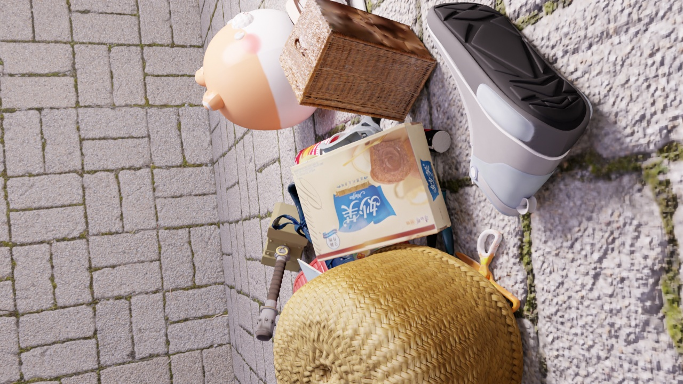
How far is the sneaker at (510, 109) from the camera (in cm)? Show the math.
Opposite edges: (473, 2), (533, 212)
True span parallel to the image plane: about 25.1 cm
Span in the image = sqrt((533 - 473)^2 + (212 - 2)^2) = 218 px
Focal length: about 490 px
Depth = focal length * true span / span in the image = 490 * 25.1 / 218 = 56.4 cm
